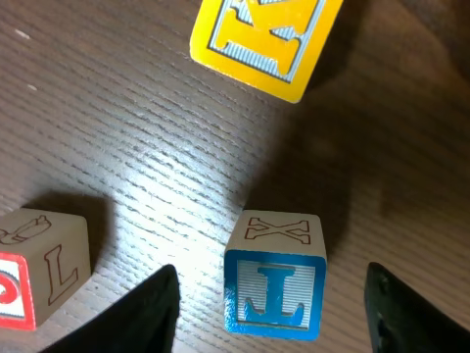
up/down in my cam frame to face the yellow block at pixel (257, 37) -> up
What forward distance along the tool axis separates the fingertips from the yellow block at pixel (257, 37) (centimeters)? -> 1.1
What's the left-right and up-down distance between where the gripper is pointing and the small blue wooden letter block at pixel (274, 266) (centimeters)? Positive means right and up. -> (+0.3, +0.9)
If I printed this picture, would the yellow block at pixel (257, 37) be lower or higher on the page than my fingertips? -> higher
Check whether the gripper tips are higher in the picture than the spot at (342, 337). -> yes
